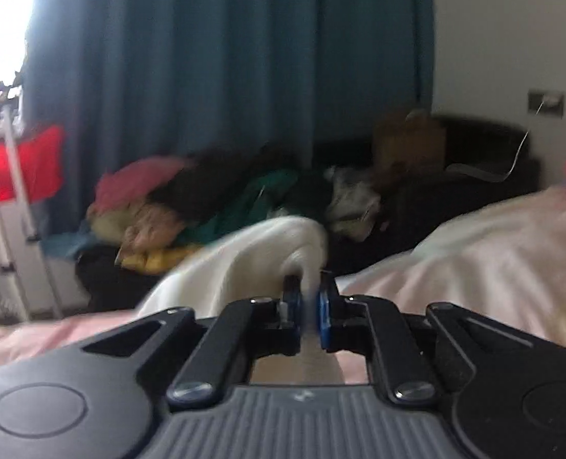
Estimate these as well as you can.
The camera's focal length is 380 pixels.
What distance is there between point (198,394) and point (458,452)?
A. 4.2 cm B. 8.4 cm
A
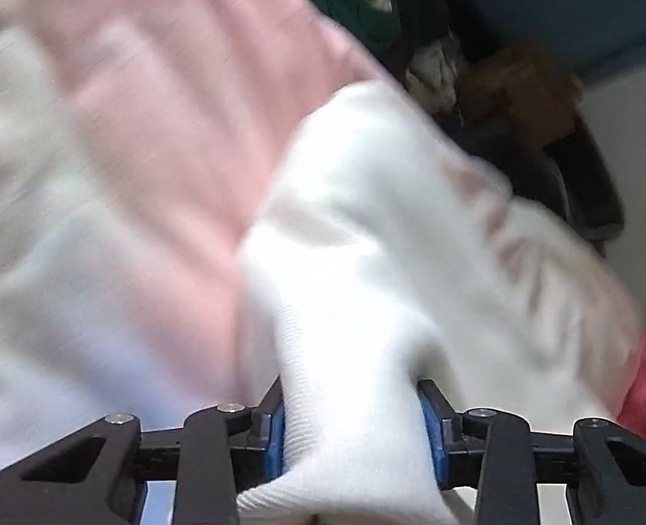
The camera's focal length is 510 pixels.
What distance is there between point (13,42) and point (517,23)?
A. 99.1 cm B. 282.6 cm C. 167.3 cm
C
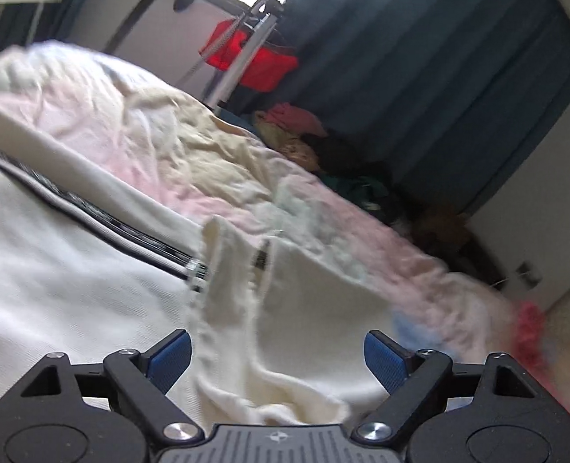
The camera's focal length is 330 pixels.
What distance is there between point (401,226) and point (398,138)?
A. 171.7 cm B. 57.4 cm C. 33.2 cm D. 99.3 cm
B
